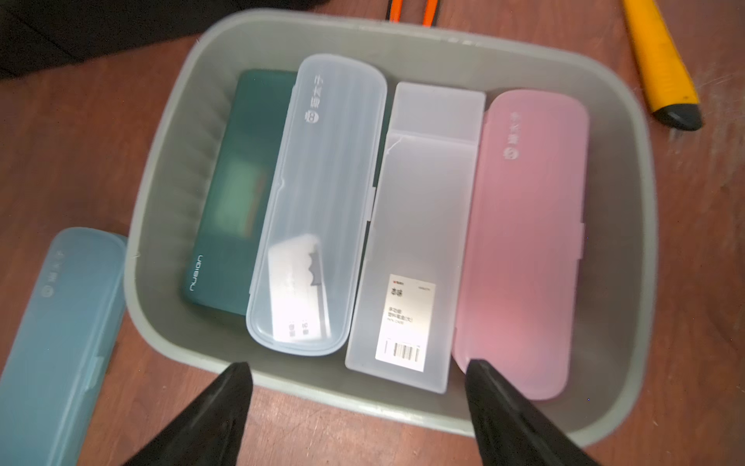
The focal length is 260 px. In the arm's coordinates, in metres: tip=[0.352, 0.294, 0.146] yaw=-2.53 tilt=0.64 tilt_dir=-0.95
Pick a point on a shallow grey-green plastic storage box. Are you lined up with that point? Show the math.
Shallow grey-green plastic storage box: pixel (257, 39)
Going straight down, the gripper lands at: (365, 330)
Offset right in the picture ≈ -0.096 m
Offset up in the picture ≈ 0.225 m
Picture right, in the arm's axes = (cos(yaw), sin(yaw)) = (cos(-2.53), sin(-2.53)) = (-0.819, -0.574)
Picture up, in the arm's axes = (-sin(yaw), cos(yaw)) = (0.574, -0.819)
Move = offset right × picture right + offset up × picture up = -0.096 × (-0.819, -0.574) + 0.225 × (0.574, -0.819) = (0.208, -0.129) m
New position = tip + move = (0.352, 0.294) + (0.208, -0.129) = (0.560, 0.165) m
Length of the move = √(0.208² + (-0.129)²) = 0.245 m
Lined up (within 0.02 m)? 0.245 ≥ 0.02, so no
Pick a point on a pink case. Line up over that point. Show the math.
Pink case: pixel (524, 240)
Going straight down, the gripper lands at: (365, 330)
Offset right in the picture ≈ 0.119 m
Offset up in the picture ≈ 0.062 m
Picture right, in the arm's axes = (cos(yaw), sin(yaw)) = (cos(-2.53), sin(-2.53)) = (-0.819, -0.574)
Picture up, in the arm's axes = (-sin(yaw), cos(yaw)) = (0.574, -0.819)
Move = offset right × picture right + offset up × picture up = 0.119 × (-0.819, -0.574) + 0.062 × (0.574, -0.819) = (-0.062, -0.119) m
New position = tip + move = (0.352, 0.294) + (-0.062, -0.119) = (0.290, 0.175) m
Length of the move = √((-0.062)² + (-0.119)²) = 0.134 m
Lined up before the move (within 0.02 m)? 0.134 ≥ 0.02, so no
